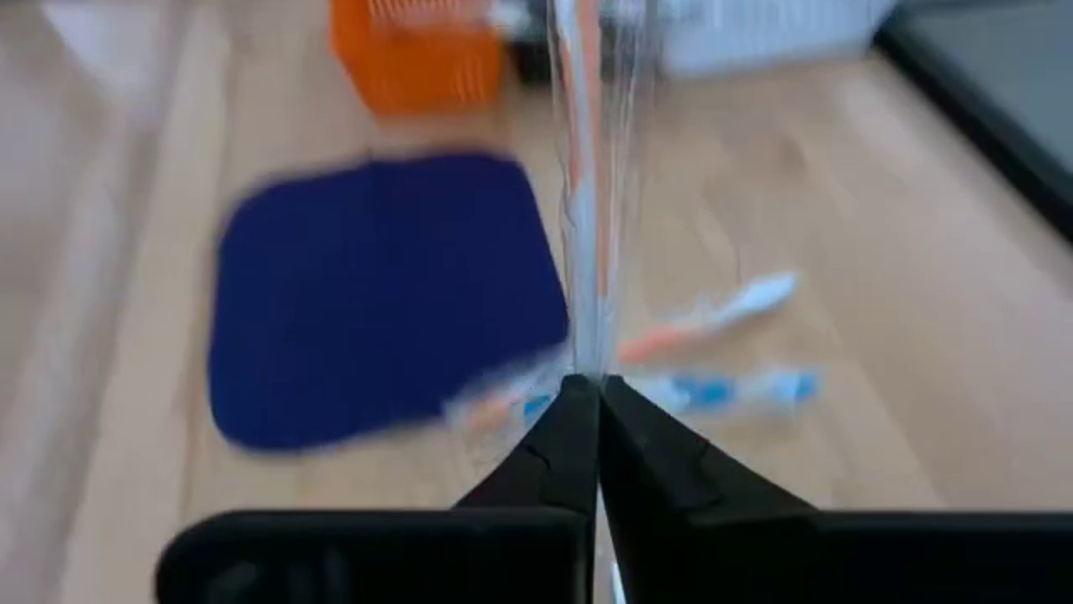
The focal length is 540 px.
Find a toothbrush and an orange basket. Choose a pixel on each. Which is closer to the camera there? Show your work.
Toothbrush: pixel (768, 291), depth ~ 29.6 cm
Orange basket: pixel (419, 47), depth ~ 33.9 cm
Compare the depths: 29.6 < 33.9
Closer to the camera: toothbrush
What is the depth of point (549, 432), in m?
0.078
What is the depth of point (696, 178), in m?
0.345
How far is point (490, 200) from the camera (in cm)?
33.5
